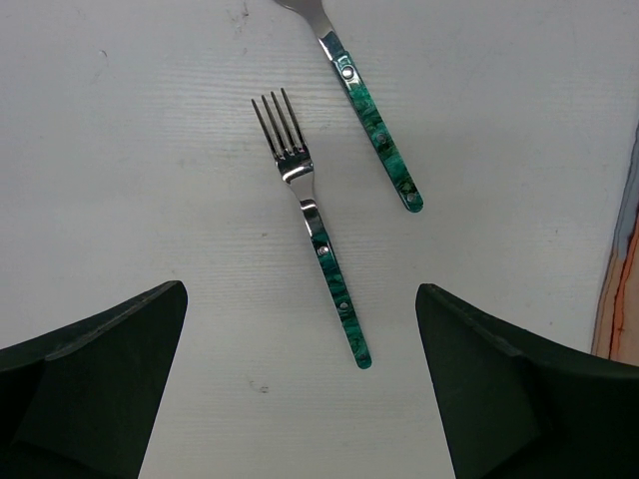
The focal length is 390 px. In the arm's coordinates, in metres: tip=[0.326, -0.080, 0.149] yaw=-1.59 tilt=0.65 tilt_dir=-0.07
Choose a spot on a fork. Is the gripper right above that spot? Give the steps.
Fork: at (290, 150)
Where the gripper would land: (301, 227)
Error right in the image ≈ -0.007 m
Error up in the image ≈ 0.054 m
Image right, in the arm's axes = (cos(yaw), sin(yaw)) = (cos(-1.59), sin(-1.59)) = (-0.019, -1.000)
Image up, in the arm's axes = (-sin(yaw), cos(yaw)) = (1.000, -0.019)
Move = error right * image right + error up * image up = -0.007 * (-0.019, -1.000) + 0.054 * (1.000, -0.019) = (0.054, 0.006) m
Goal = tip + move = (0.326, -0.080) + (0.054, 0.006) = (0.380, -0.074) m
Length of the move = sqrt(0.054^2 + 0.006^2) = 0.054 m
Lined up (within 0.02 m)? 0.054 >= 0.02, so no
